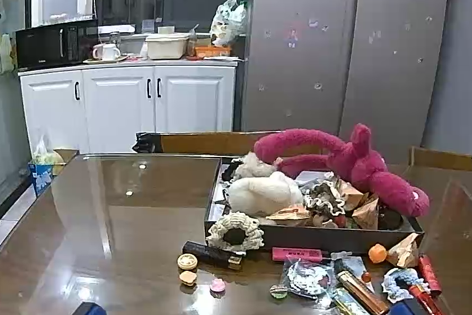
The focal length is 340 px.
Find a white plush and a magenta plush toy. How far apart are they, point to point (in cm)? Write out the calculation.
White plush: at (253, 196), depth: about 46.7 cm
Magenta plush toy: at (351, 161), depth: about 50.8 cm
Difference in the image plane: about 16.3 cm
Depth difference = 50.8 - 46.7 = 4.1 cm
Total distance = sqrt(difference in the image plane^2 + depth difference^2) = sqrt(16.3^2 + 4.1^2) = 16.8 cm
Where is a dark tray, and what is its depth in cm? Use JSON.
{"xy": [278, 236], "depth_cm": 44.7}
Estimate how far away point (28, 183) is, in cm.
201.4
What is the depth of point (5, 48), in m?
1.57
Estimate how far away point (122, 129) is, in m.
1.86
